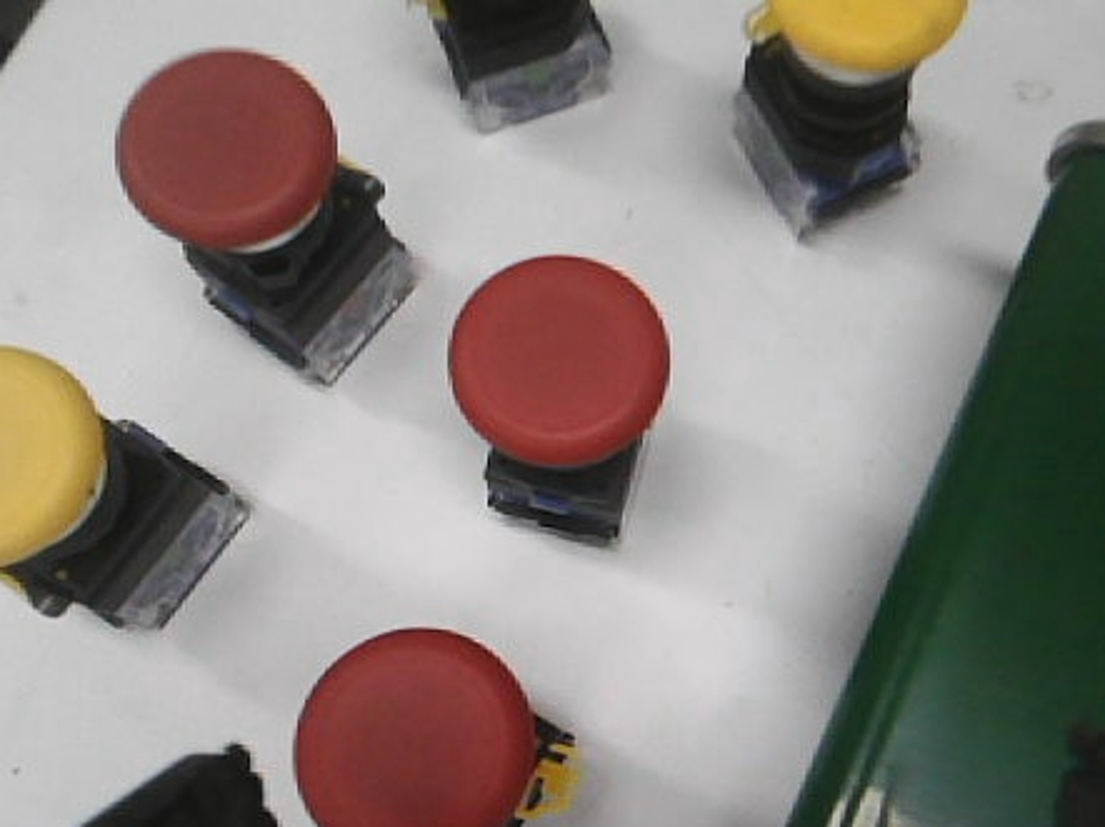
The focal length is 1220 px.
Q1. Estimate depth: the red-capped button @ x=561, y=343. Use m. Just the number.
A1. 0.210

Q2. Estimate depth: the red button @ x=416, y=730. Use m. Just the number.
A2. 0.197

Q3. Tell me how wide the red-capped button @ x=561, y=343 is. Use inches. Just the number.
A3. 1.5

